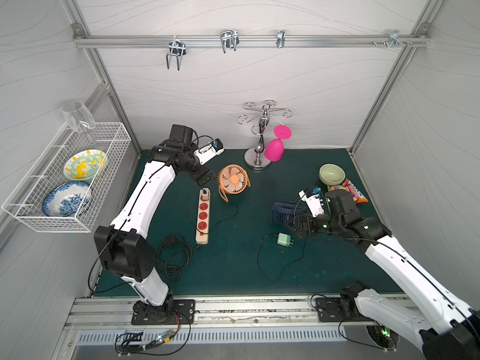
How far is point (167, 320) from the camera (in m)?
0.72
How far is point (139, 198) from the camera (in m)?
0.49
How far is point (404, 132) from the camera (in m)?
0.91
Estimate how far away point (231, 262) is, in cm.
86.2
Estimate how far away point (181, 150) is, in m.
0.59
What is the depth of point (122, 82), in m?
0.96
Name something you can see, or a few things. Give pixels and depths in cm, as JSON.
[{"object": "green usb power adapter", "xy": [284, 239], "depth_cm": 88.8}, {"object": "black blue fan cable", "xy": [293, 262], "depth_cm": 87.1}, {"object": "chrome cup holder stand", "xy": [256, 158], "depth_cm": 119.0}, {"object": "navy blue desk fan", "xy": [281, 210], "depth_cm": 88.9}, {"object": "white wire basket", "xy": [72, 186], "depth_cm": 64.2}, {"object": "clear glass cup", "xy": [74, 112], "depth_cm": 64.8}]
